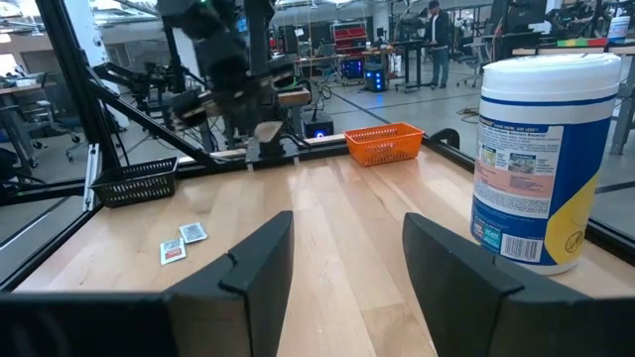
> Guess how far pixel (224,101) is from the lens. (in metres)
0.455 metres from the camera.
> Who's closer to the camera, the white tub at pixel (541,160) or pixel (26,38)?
The white tub at pixel (541,160) is closer to the camera.
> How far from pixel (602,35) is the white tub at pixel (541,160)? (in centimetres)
About 341.7 centimetres apart.
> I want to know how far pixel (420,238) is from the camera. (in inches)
Around 3.5 inches.
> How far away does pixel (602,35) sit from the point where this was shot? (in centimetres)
Around 265.8 centimetres.
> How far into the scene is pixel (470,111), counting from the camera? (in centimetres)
Approximately 314.3 centimetres.
